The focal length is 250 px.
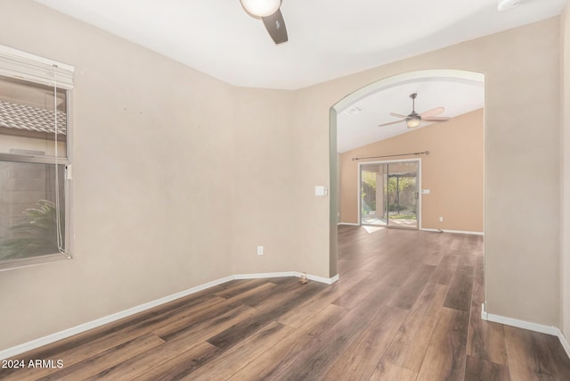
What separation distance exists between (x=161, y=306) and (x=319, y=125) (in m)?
2.87

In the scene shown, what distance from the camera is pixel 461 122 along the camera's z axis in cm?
710

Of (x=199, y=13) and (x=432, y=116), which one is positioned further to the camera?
(x=432, y=116)

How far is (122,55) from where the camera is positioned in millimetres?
2381

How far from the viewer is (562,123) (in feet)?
6.63

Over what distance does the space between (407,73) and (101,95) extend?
3103 mm

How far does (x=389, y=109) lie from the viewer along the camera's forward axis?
5668 mm

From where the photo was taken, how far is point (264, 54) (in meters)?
2.66

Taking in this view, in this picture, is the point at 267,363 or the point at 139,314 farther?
the point at 139,314

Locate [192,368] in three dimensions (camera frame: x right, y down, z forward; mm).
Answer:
(-630, 1212, 1686)

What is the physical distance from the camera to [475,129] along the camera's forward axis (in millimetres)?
6898

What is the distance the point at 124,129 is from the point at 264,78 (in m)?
1.78

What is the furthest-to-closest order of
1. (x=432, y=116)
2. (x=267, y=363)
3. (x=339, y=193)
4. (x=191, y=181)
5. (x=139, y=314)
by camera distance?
1. (x=339, y=193)
2. (x=432, y=116)
3. (x=191, y=181)
4. (x=139, y=314)
5. (x=267, y=363)

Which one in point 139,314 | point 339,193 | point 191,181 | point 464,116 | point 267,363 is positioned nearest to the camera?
point 267,363

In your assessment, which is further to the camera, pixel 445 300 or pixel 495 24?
pixel 445 300

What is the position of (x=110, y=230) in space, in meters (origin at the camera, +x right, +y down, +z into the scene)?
(-1.63, 0.37, 2.30)

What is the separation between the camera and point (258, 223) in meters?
3.50

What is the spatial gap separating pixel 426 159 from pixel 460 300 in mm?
5864

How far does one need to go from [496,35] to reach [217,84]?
3017 mm

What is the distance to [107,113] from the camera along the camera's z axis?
7.48 feet

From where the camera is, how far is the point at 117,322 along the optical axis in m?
2.28

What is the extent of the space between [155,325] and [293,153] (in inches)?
101

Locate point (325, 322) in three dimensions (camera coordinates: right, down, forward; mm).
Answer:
(378, 1229, 2297)
